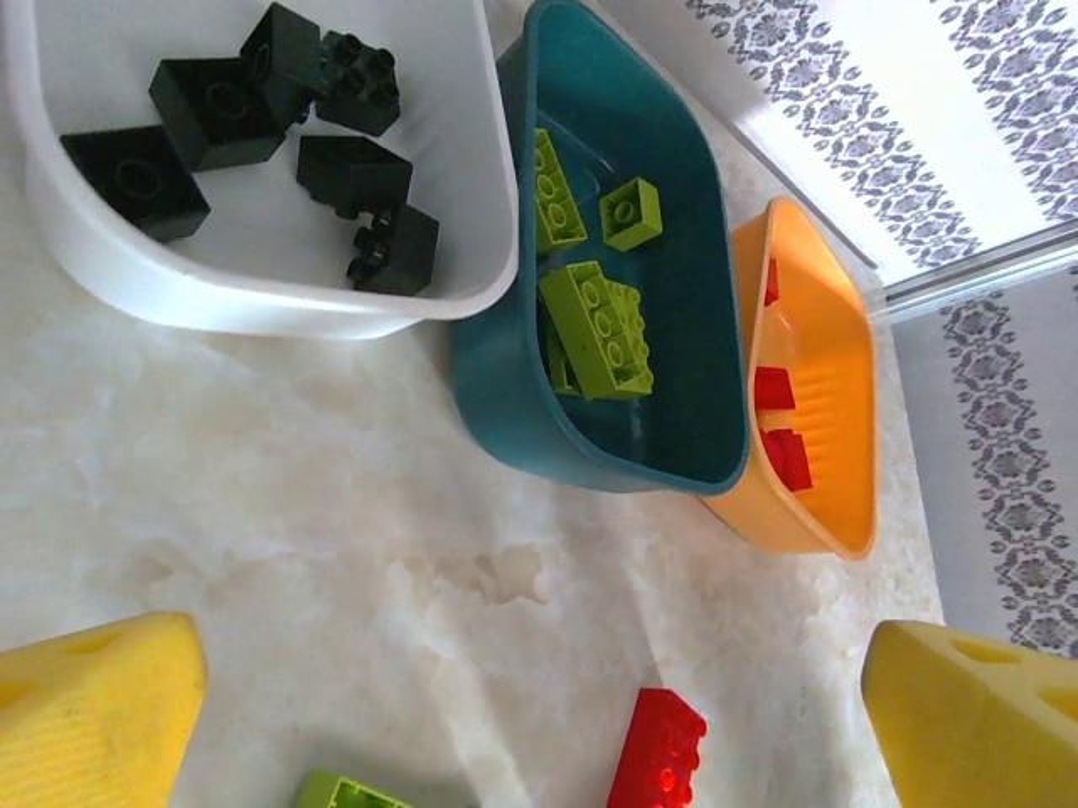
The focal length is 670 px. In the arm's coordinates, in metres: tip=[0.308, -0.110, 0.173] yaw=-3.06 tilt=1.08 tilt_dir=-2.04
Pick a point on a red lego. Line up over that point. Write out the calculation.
Red lego: at (661, 758)
Going straight down, the gripper lands at: (164, 664)
Gap right in the image: about 0.217 m
Gap up in the image: about -0.036 m
Image right, in the arm's axes = (cos(yaw), sin(yaw)) = (cos(-3.06), sin(-3.06)) = (-0.997, -0.082)
Image up, in the arm's axes = (-sin(yaw), cos(yaw)) = (0.082, -0.997)
Move = gap right * image right + gap up * image up = 0.217 * (-0.997, -0.082) + (-0.036) * (0.082, -0.997) = (-0.219, 0.018) m
Target = tip + move = (0.308, -0.110) + (-0.219, 0.018) = (0.089, -0.092) m
Distance to move = sqrt((-0.219)^2 + 0.018^2) = 0.220 m
Lined up to begin with (within 0.02 m)? 0.220 >= 0.02, so no
